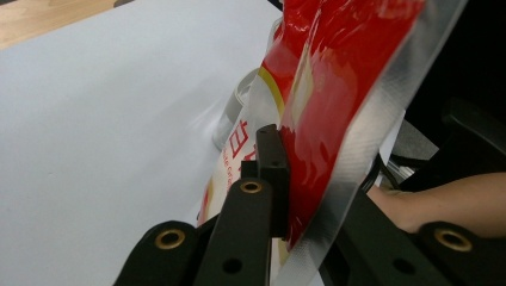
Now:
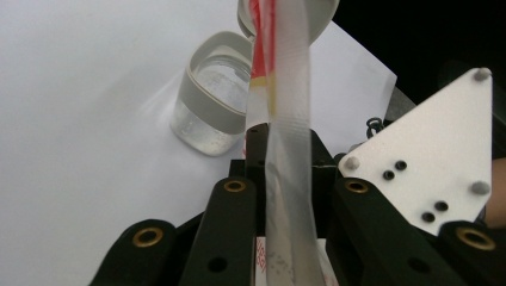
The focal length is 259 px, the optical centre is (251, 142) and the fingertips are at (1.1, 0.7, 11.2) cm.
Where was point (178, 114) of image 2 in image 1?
[220, 129]
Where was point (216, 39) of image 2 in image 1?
[255, 72]
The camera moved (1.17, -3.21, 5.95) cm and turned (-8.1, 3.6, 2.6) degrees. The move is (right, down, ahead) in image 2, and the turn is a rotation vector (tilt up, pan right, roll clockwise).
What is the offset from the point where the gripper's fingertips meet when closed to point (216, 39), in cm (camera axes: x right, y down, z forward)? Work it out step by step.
Same point in image 1: (255, 72)
Lens distortion: small
Corrected for the turn = (255, 72) rotated by (8.1, -3.6, -2.6) degrees = (234, 31)
Parallax in x = 234 − 216 = 18 px
Pixels from centre = 234 − 251 = -17 px
Depth = (focal length × move right − pixels from centre × move ahead) ÷ parallax = (259 × 1.17 − (-17) × 5.95) ÷ 18 = (303.03 − (-101.15)) ÷ 18 = 404.18 ÷ 18 = 22.5 cm
Right of the camera = (x − centre x) × depth ÷ focal length = (216 − 251) × 22.5 ÷ 259 = -3.0 cm
Down from the camera = (y − centre y) × depth ÷ focal length = (39 − 142) × 22.5 ÷ 259 = -8.9 cm
From the fingertips = (right, down, depth) − fingertips = (-3.0, -8.9, 22.5) − (1.1, 0.7, 11.2) = (-4.1, -9.6, 11.3) cm
Between the fingers? no
